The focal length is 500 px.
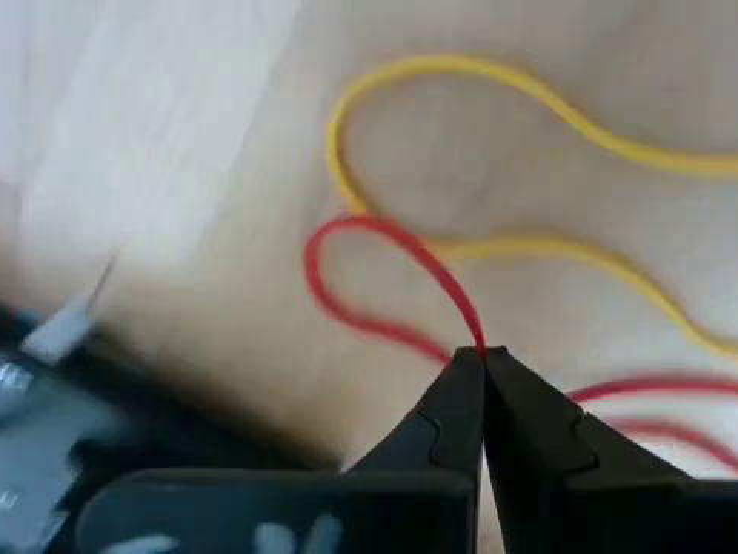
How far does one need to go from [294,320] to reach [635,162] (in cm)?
9.2

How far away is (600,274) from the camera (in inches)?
4.02

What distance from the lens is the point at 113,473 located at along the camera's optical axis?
159mm

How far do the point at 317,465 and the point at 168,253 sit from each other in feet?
0.291

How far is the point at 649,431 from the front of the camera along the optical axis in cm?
12.5

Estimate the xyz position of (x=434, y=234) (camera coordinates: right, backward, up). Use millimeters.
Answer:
(15, -109, 9)

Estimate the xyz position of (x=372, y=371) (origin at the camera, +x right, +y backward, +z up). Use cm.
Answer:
(0.1, -14.2, -2.7)

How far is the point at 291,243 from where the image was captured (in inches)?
4.83

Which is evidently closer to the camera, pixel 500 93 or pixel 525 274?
pixel 500 93

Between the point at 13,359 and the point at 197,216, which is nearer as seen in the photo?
the point at 197,216

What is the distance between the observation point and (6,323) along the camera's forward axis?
0.165 meters

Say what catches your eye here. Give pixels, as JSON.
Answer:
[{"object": "red band", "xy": [383, 293]}]

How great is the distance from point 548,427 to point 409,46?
2.65 inches

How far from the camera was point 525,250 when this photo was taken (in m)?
0.104

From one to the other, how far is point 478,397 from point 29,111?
0.119 m

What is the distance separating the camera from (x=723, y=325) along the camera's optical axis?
10.0 centimetres

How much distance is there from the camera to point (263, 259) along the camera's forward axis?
128 millimetres

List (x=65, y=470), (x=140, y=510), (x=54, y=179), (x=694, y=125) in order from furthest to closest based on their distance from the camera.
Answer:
(x=65, y=470), (x=54, y=179), (x=694, y=125), (x=140, y=510)
